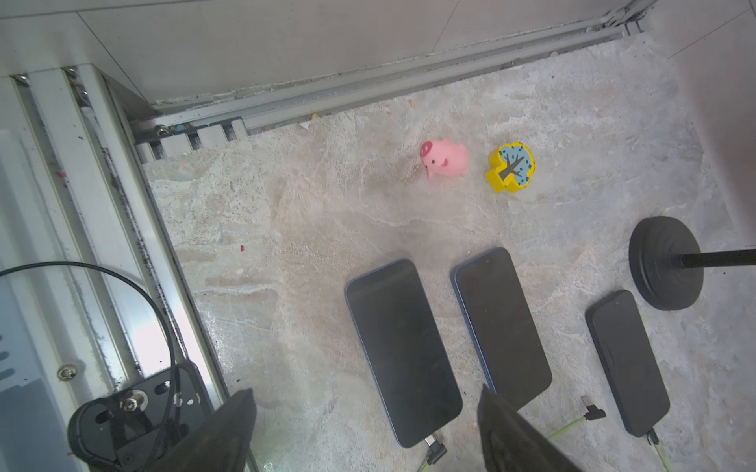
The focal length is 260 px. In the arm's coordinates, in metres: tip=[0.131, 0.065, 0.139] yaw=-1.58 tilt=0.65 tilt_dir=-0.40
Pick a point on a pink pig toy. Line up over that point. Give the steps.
Pink pig toy: at (442, 154)
Going straight down, the gripper lands at: (324, 331)
Error right in the picture ~ 0.102 m
Error up in the picture ~ 0.145 m
Picture right, in the arm's axes = (cos(yaw), sin(yaw)) = (cos(-1.58), sin(-1.58)) = (-0.009, -1.000)
Picture up, in the arm's axes = (-sin(yaw), cos(yaw)) = (1.000, -0.009)
Move = error right * picture right + error up * picture up = 0.102 * (-0.009, -1.000) + 0.145 * (1.000, -0.009) = (0.144, -0.103) m
Target = tip + move = (0.131, 0.065) + (0.144, -0.103) = (0.275, -0.038) m
Distance to move = sqrt(0.144**2 + (-0.103)**2) = 0.177 m
Lined up before moving (within 0.02 m)? 0.177 >= 0.02, so no
